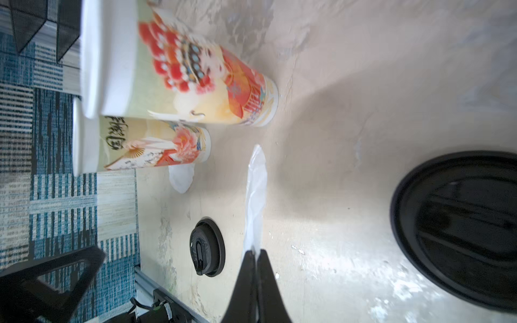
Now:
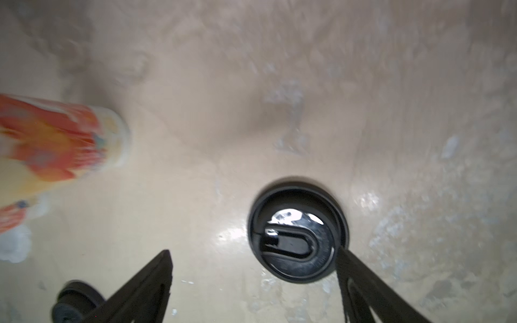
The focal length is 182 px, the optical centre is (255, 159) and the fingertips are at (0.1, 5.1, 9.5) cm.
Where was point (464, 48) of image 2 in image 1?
out of view
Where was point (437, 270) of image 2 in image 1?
out of view
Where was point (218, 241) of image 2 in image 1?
[344, 212]
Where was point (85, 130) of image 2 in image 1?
[257, 82]
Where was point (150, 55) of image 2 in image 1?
[314, 25]
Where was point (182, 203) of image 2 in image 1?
[313, 164]
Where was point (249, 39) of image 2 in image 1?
out of view
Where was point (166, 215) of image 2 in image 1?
[293, 174]
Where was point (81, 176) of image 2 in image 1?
[244, 119]
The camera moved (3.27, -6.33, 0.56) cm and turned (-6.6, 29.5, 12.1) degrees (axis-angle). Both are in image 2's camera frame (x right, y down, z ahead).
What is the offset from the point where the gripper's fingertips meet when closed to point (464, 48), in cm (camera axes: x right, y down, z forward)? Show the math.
Match in image 1: out of view, so can't triangulate
Depth by eye ≈ 12.2 cm
Right of the camera ≈ 14.1 cm
Down from the camera ≈ -7.0 cm
Offset = (right, down, depth) - fingertips = (14.1, -7.0, 12.2) - (0.1, 5.1, 9.5) = (14.0, -12.1, 2.7) cm
Between the fingers? no
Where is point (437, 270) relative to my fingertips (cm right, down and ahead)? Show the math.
Match in image 1: out of view, so can't triangulate
Depth by eye ≈ 15.1 cm
Right of the camera ≈ 15.1 cm
Down from the camera ≈ 8.6 cm
Offset = (right, down, depth) - fingertips = (15.1, 8.6, 15.1) - (0.1, 5.1, 9.5) = (15.0, 3.5, 5.6) cm
Between the fingers? no
